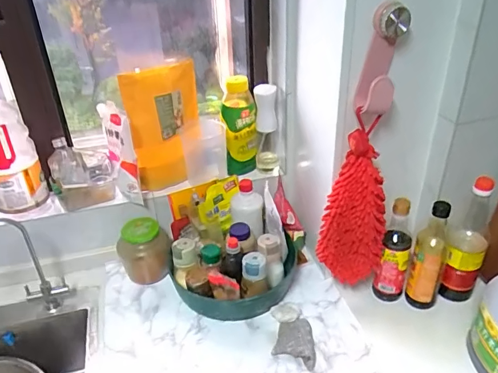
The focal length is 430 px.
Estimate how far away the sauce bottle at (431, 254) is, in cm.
84.6
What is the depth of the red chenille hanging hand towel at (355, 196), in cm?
82.6
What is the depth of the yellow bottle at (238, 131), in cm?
101.1
